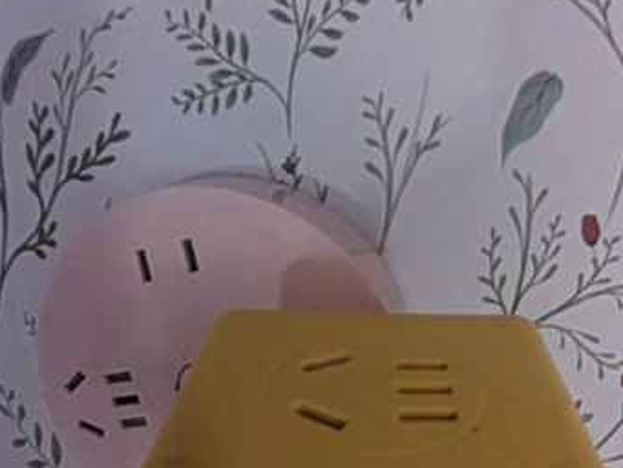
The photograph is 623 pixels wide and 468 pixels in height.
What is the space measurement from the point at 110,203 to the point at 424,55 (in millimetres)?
99

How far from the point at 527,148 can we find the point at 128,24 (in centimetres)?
11.7

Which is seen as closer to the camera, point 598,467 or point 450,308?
point 598,467

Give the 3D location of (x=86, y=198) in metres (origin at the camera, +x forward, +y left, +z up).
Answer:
(0.179, 0.068, 0.011)

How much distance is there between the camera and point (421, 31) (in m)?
0.154

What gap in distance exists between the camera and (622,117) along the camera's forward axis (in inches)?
5.78

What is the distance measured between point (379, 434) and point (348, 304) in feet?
0.213

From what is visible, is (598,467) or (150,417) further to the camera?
(150,417)

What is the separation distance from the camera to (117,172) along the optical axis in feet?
0.578

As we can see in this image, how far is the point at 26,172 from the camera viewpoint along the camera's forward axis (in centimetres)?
18.3

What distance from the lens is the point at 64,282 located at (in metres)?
0.153

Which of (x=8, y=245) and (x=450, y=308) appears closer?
(x=450, y=308)

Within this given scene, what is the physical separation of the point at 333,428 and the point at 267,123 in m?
0.105

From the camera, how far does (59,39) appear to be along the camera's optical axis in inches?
6.86

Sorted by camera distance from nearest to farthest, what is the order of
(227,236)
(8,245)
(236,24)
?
(227,236) → (236,24) → (8,245)

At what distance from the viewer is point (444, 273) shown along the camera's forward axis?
0.162m

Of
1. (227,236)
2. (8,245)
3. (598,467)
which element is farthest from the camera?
(8,245)

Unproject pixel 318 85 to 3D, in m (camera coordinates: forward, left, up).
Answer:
(0.161, -0.002, 0.039)

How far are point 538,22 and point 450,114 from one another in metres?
0.034

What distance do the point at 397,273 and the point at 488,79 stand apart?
5.6 centimetres

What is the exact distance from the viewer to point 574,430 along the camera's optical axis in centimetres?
7.3

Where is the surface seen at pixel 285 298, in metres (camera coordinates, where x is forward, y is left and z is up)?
(0.141, 0.006, -0.015)

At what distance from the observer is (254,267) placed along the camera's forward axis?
0.464 ft
